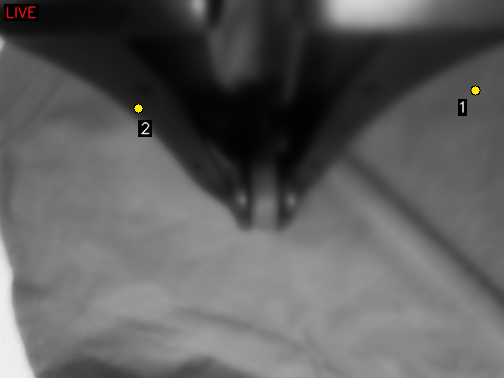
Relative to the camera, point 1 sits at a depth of 12.4 centimetres.
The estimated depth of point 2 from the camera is 6.4 centimetres.
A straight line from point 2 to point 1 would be 13.9 centimetres long.
